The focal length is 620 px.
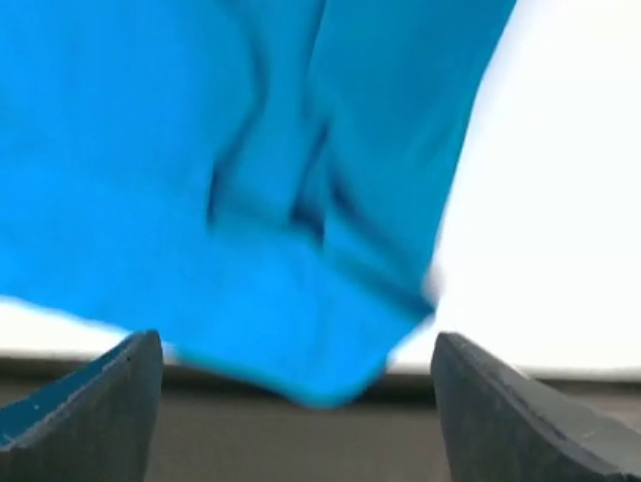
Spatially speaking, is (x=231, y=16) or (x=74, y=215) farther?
(x=74, y=215)

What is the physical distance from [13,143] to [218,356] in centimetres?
17.5

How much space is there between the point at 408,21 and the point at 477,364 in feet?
0.568

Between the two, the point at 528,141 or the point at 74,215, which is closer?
the point at 528,141

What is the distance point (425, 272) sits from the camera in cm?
30.3

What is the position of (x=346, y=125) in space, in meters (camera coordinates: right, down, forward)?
(0.011, -0.050, 0.279)

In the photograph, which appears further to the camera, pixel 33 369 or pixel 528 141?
pixel 33 369

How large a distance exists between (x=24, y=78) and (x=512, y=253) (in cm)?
27.6

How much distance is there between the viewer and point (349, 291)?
306mm

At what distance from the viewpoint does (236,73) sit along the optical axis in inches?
11.48

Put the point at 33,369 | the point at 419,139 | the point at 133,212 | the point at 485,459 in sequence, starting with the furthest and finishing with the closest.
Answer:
the point at 33,369 → the point at 133,212 → the point at 419,139 → the point at 485,459

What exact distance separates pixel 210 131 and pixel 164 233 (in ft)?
0.226

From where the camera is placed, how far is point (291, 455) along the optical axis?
0.378 metres

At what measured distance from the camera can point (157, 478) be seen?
42.5 cm

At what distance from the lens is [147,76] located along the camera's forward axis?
31.3cm

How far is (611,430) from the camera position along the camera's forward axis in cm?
8.9

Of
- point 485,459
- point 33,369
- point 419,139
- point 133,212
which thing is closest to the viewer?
point 485,459

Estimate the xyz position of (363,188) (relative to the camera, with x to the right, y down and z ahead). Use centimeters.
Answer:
(1.9, -2.3, 28.6)

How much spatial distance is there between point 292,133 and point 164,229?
0.321ft

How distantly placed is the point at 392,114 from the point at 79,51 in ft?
0.558

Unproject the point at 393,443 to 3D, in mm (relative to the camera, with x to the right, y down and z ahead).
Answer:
(43, 118, 351)

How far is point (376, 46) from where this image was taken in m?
0.262

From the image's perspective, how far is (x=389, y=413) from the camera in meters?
0.346
